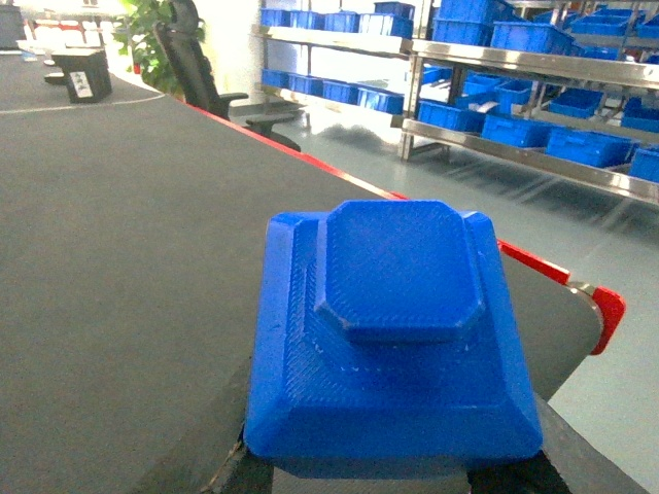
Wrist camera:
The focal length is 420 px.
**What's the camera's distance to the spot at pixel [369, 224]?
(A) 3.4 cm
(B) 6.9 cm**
(B) 6.9 cm

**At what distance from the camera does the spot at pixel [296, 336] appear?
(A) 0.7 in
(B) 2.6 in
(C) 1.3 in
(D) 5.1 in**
(B) 2.6 in

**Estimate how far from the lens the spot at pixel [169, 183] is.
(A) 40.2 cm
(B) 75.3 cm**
(B) 75.3 cm

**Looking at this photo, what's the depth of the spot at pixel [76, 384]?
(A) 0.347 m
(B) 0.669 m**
(A) 0.347 m

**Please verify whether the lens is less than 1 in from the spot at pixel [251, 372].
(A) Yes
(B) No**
(B) No

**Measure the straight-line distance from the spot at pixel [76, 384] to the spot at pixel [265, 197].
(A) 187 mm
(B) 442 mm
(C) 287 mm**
(B) 442 mm

